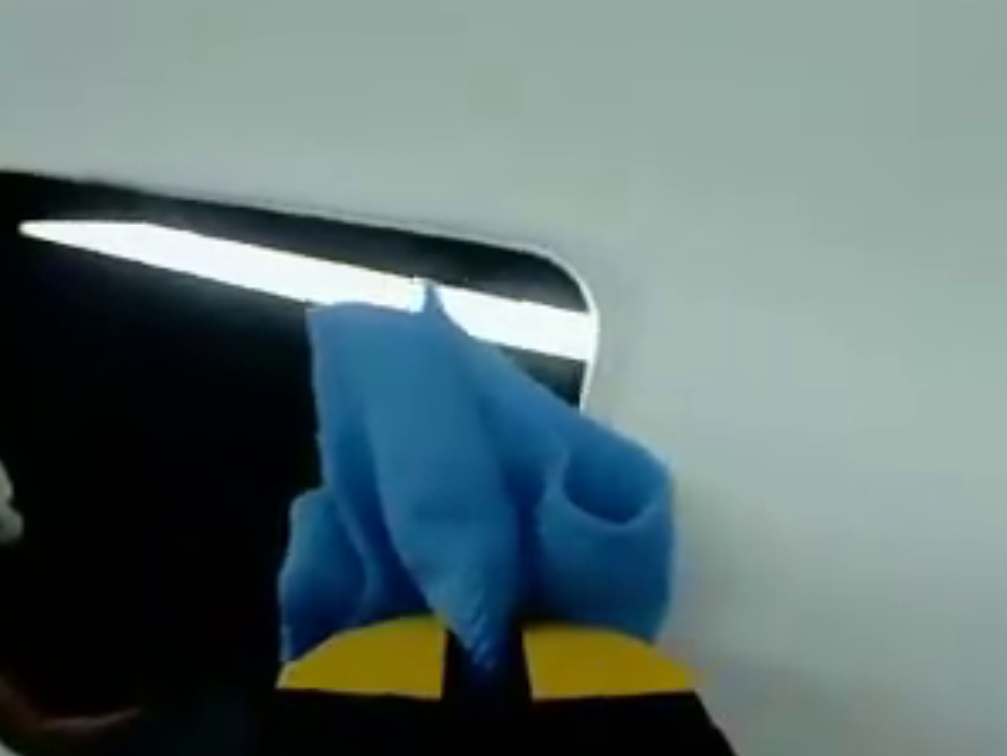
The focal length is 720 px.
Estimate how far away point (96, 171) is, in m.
0.179
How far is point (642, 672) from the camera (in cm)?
8.7
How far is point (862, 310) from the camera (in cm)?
13.3
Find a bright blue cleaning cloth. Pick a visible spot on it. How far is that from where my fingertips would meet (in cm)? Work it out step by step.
Where the fingertips would meet: at (509, 590), depth ≈ 12.8 cm
Bright blue cleaning cloth: at (476, 503), depth ≈ 10.9 cm
Forward = object depth − fingertip depth = 10.9 − 12.8 = -1.9 cm
Right of the fingertips ≈ -0.7 cm
Down from the fingertips ≈ -2.3 cm
Straight-line distance = √(forward² + right² + down²) = √((-1.9)² + (-0.7)² + (-2.3)²) = 3.1 cm
